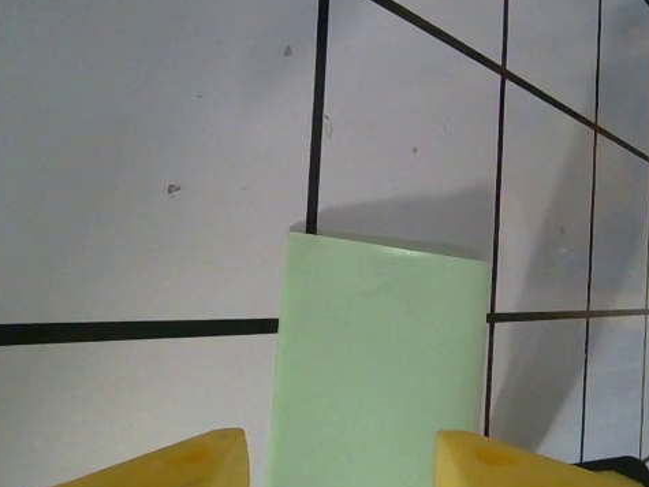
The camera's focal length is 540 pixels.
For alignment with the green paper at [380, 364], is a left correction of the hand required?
no

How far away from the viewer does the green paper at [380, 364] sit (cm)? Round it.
17 cm

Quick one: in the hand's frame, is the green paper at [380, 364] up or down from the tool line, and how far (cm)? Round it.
down by 3 cm

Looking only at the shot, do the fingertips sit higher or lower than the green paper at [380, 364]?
lower

